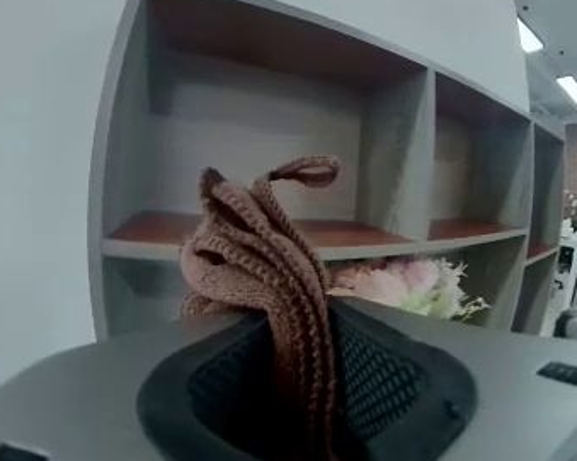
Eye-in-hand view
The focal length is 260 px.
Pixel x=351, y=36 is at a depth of 20.2 cm.
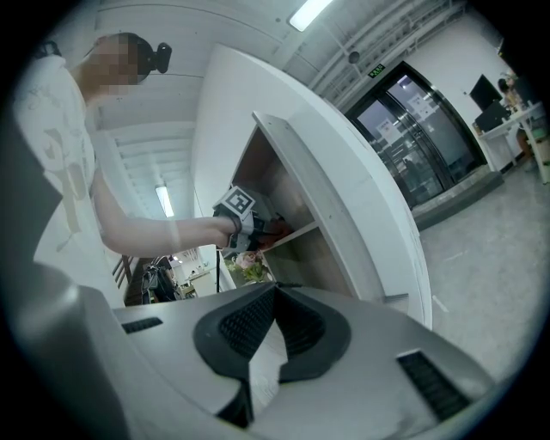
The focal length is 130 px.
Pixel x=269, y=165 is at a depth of 48.2 cm.
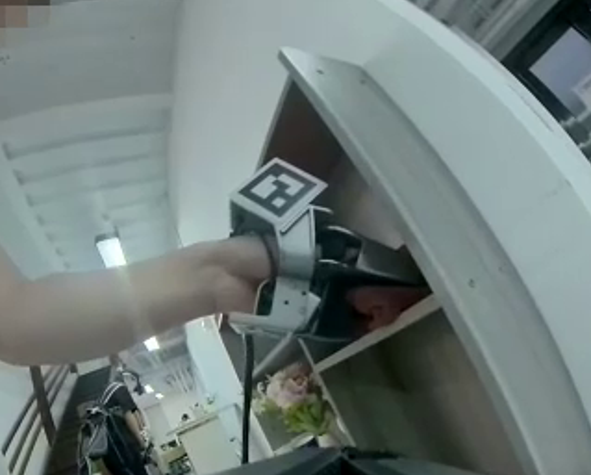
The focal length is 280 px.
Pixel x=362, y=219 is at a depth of 43.3 cm.
